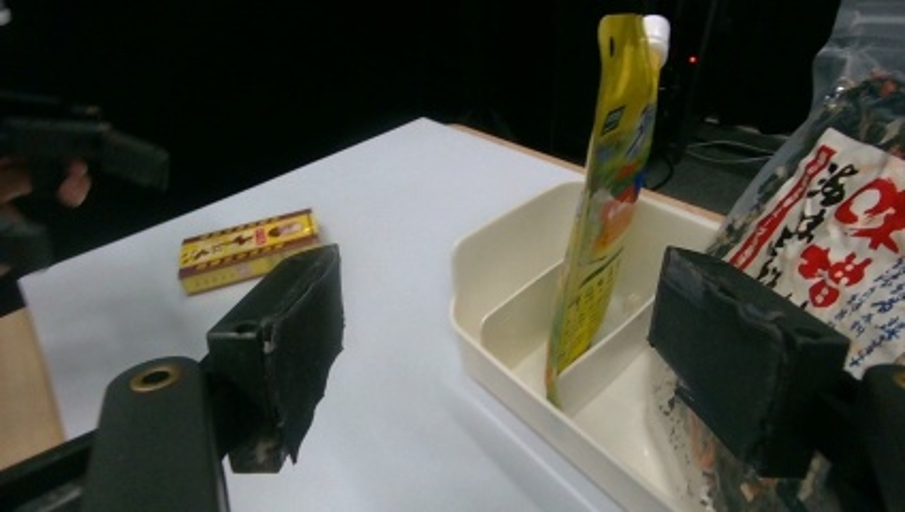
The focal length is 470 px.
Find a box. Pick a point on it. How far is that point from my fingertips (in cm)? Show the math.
Where the fingertips would meet: pixel (488, 282), depth ≈ 11.2 cm
Box: pixel (231, 254), depth ≈ 40.2 cm
Ahead = object depth - fingertip depth = 40.2 - 11.2 = 29.0 cm
Right of the fingertips ≈ -20.0 cm
Down from the fingertips ≈ -0.7 cm
Total distance = √(ahead² + right² + down²) = √(29.0² + (-20.0)² + (-0.7)²) = 35.2 cm
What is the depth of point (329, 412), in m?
0.296
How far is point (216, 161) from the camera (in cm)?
111.9
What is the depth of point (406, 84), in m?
1.458
